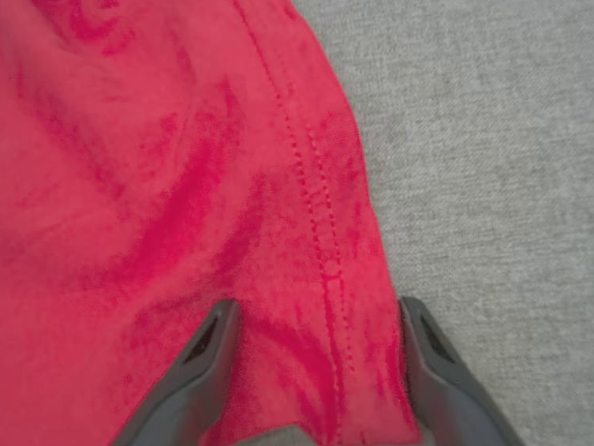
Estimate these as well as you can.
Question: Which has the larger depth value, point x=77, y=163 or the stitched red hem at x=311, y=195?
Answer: point x=77, y=163

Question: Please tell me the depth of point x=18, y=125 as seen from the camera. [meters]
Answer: roughly 0.144m

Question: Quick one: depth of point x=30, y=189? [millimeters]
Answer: roughly 130mm

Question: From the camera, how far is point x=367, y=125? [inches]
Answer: roughly 4.5in

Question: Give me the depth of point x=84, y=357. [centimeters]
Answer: roughly 11.0cm

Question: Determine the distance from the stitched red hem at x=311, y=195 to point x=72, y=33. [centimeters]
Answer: roughly 11.7cm

